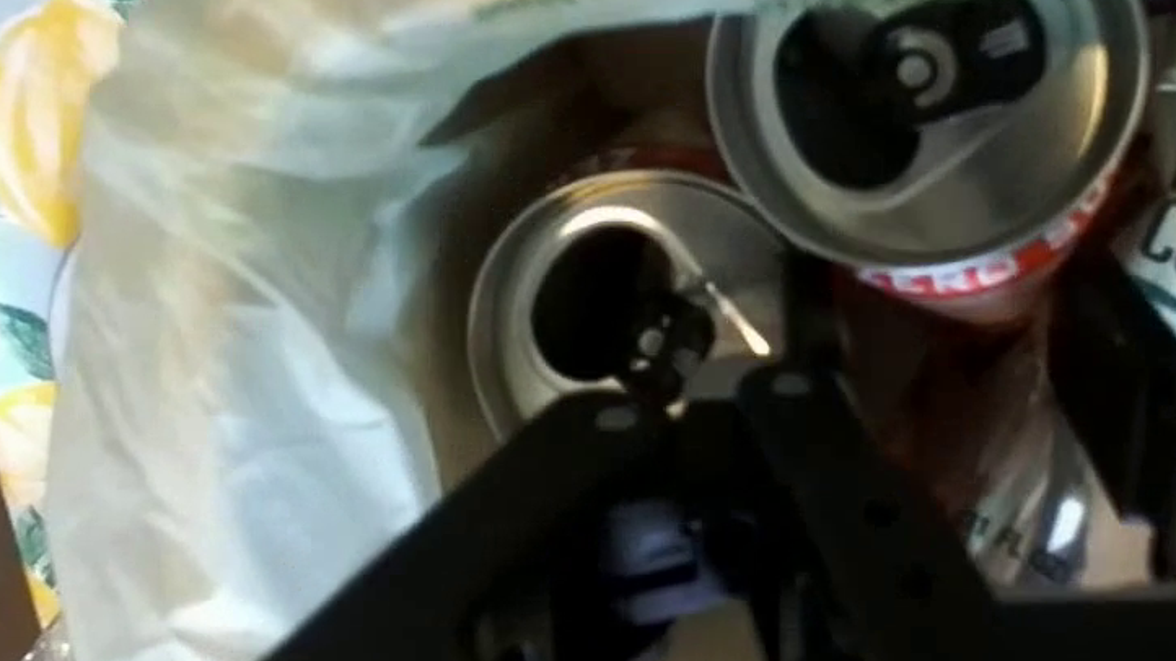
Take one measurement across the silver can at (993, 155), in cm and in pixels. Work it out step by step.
True size ≈ 4.3 cm
Endpoints: (741, 186), (1131, 139)
Size in pixels = √((1131 - 741)² + (186 - 139)²) = 393 px
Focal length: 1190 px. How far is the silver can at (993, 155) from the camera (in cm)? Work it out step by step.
Distance = focal length × true size / size in pixels = 1190 × 4.3 / 393 = 13.0 cm
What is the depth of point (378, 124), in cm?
11.2
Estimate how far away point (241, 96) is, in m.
0.106
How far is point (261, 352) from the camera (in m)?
0.116
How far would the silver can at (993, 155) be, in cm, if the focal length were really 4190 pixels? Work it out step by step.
Distance = focal length × true size / size in pixels = 4190 × 4.3 / 393 = 45.8 cm
